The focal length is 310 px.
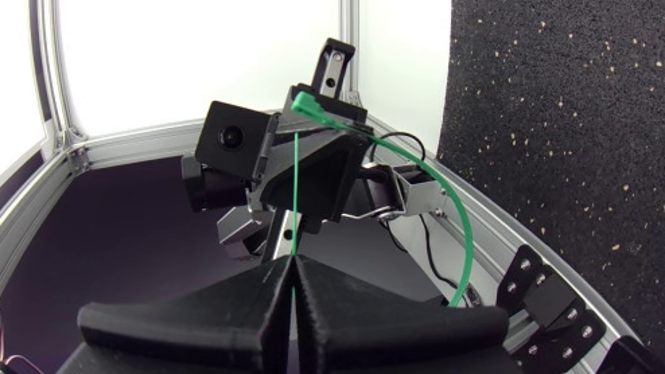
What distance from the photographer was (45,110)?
0.466 m

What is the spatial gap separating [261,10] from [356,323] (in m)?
0.749

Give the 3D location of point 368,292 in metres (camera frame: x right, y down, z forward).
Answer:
(0.008, 0.024, 0.066)

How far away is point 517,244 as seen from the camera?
0.324 meters

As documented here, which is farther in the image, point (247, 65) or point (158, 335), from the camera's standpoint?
point (247, 65)

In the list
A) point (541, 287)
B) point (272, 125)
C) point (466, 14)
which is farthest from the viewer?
point (466, 14)

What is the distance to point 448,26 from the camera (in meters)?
0.409

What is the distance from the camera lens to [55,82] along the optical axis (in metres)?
0.464

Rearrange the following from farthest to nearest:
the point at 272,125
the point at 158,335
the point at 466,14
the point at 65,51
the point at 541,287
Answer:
the point at 65,51, the point at 466,14, the point at 541,287, the point at 272,125, the point at 158,335

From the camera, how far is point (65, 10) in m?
0.419

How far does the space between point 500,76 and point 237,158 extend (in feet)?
1.103

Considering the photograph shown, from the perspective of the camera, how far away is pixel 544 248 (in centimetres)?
30.1

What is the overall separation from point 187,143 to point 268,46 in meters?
0.309

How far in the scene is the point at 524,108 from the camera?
0.310 m

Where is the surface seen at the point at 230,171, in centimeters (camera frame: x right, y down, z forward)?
(-6.9, -1.0, 19.9)

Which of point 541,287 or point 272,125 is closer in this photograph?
point 272,125

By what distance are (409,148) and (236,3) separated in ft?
1.680

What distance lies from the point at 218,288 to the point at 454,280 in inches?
20.92

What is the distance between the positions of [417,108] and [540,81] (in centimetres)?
27.9

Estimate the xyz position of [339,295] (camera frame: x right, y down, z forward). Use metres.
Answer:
(0.002, 0.024, 0.065)

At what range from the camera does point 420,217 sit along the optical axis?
0.596 m

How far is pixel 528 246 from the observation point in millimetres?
303

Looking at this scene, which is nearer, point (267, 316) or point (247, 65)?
point (267, 316)
